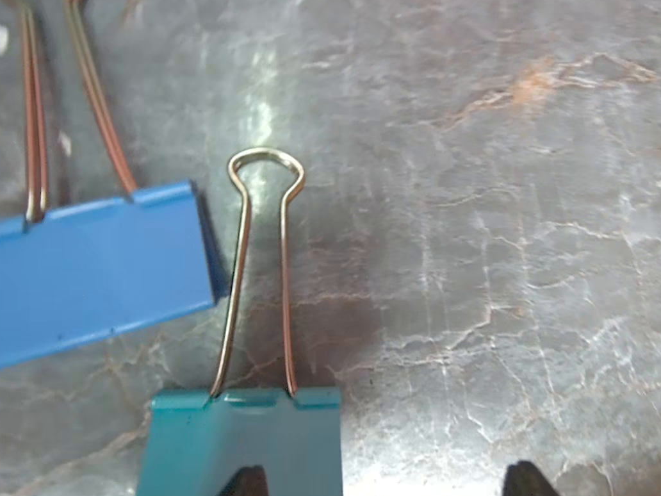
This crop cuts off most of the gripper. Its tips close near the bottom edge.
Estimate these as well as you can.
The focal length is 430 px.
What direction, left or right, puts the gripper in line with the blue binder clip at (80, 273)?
left
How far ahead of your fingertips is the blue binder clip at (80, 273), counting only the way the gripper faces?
about 25 mm
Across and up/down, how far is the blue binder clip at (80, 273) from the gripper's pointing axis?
72 mm to the left, 35 mm up
